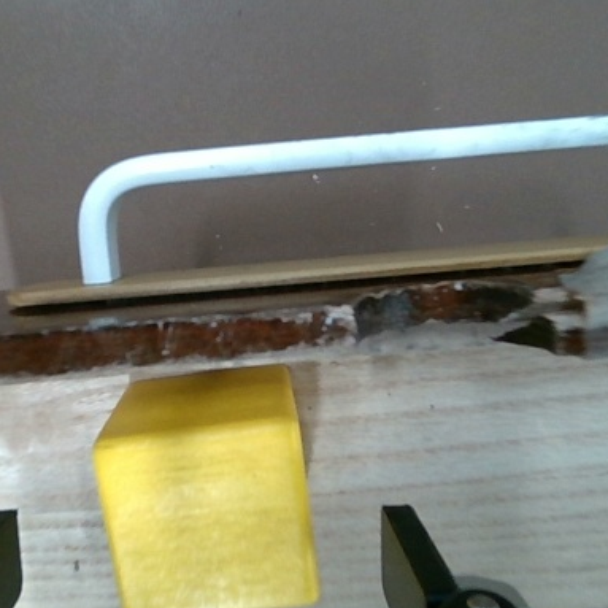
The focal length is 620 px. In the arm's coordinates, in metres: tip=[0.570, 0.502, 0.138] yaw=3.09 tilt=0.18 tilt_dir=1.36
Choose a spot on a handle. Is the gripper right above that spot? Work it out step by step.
Handle: at (413, 146)
Spot straight below the gripper: (201, 518)
Error right in the image: about 0.051 m
Error up in the image: about 0.095 m
Image right, in the arm's axes = (cos(yaw), sin(yaw)) = (cos(3.09), sin(3.09)) = (-0.999, 0.052)
Image up, in the arm's axes = (-sin(yaw), cos(yaw)) = (-0.052, -0.999)
Move = error right * image right + error up * image up = 0.051 * (-0.999, 0.052) + 0.095 * (-0.052, -0.999) = (-0.056, -0.092) m
Target = tip + move = (0.570, 0.502) + (-0.056, -0.092) = (0.514, 0.410) m
Length of the move = sqrt((-0.056)^2 + (-0.092)^2) = 0.108 m
Lined up (within 0.02 m)? 0.108 >= 0.02, so no
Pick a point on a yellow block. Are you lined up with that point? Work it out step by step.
Yellow block: at (203, 491)
Spot straight below the gripper: (201, 518)
Error right in the image: about 0.003 m
Error up in the image: about 0.024 m
Image right, in the arm's axes = (cos(yaw), sin(yaw)) = (cos(3.09), sin(3.09)) = (-0.999, 0.052)
Image up, in the arm's axes = (-sin(yaw), cos(yaw)) = (-0.052, -0.999)
Move = error right * image right + error up * image up = 0.003 * (-0.999, 0.052) + 0.024 * (-0.052, -0.999) = (-0.004, -0.024) m
Target = tip + move = (0.570, 0.502) + (-0.004, -0.024) = (0.566, 0.478) m
Length of the move = sqrt((-0.004)^2 + (-0.024)^2) = 0.024 m
Lined up (within 0.02 m)? 0.024 >= 0.02, so no
